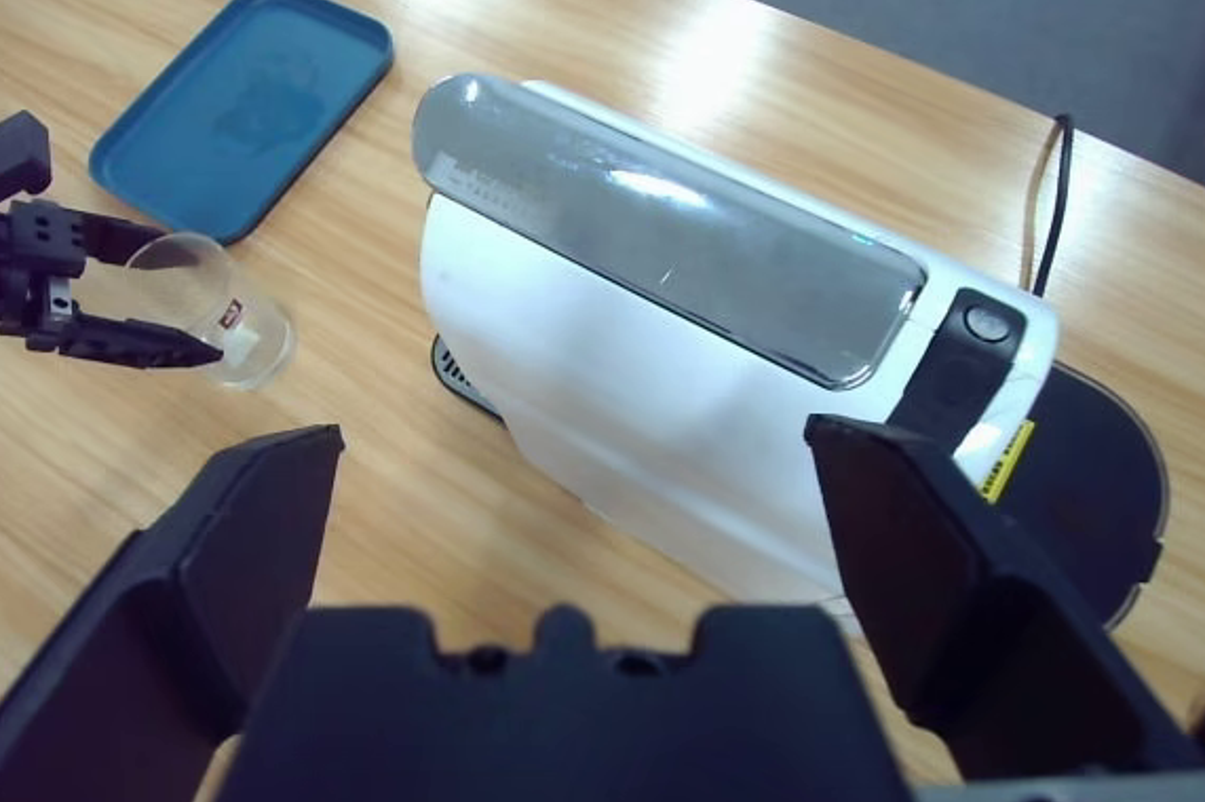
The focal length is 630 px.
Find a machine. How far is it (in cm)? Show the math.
Position in the image: (651, 347)
Edge pixels: (420, 271), (1165, 500)
Apparent span = √((1165 - 420)² + (500 - 271)²) = 779 px
Real span ≈ 26.7 cm
Depth = focal length × real span / apparent span = 630 × 26.7 / 779 = 21.6 cm
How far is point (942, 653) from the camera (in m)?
0.081
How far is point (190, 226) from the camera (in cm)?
47.7
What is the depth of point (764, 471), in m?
0.201
